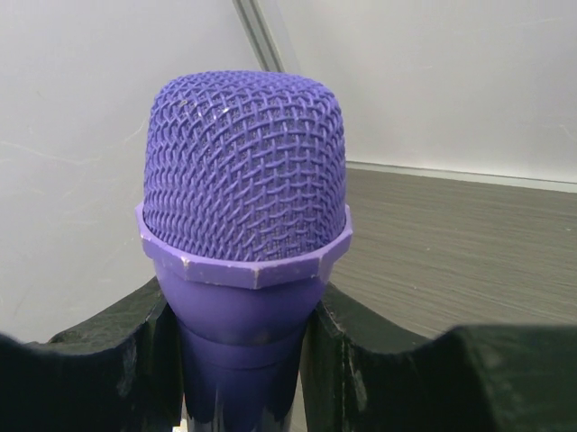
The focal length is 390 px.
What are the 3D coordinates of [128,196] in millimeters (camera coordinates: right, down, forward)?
(-252, -30, 591)

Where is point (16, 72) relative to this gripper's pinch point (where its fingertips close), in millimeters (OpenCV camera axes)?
(-317, -198, 301)

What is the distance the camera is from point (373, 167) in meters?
0.80

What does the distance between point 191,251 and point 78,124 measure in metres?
0.53

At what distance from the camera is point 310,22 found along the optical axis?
66.3 cm

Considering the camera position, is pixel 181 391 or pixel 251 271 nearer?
pixel 251 271

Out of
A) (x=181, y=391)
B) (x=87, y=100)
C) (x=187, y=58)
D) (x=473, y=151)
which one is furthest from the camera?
(x=473, y=151)

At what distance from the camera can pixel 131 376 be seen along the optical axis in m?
0.07

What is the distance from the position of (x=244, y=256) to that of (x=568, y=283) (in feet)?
1.81

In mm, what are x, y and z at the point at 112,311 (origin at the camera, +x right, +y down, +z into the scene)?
(-42, 23, 88)

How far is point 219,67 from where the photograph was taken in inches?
26.76

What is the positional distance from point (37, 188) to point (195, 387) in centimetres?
50.0

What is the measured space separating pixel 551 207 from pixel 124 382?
0.66 metres

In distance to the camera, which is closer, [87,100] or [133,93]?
[87,100]

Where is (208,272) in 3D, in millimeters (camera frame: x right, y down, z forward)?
(-16, 11, 75)

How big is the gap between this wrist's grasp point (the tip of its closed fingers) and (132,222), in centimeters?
51.4

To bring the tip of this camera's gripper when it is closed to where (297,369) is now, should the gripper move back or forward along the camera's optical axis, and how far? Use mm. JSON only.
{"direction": "back", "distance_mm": 35}

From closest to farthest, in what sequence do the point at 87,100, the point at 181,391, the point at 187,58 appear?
the point at 181,391, the point at 87,100, the point at 187,58

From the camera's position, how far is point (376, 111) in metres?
0.72

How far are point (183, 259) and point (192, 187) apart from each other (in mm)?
14

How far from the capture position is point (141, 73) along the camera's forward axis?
0.57 meters

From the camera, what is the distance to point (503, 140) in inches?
24.71

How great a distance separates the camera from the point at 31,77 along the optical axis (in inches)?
18.18

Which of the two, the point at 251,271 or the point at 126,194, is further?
the point at 126,194

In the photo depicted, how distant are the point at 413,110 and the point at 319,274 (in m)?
0.65

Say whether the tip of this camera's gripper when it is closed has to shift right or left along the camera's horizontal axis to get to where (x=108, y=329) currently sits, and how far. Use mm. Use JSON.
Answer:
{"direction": "left", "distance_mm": 20}

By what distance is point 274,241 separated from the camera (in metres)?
0.08
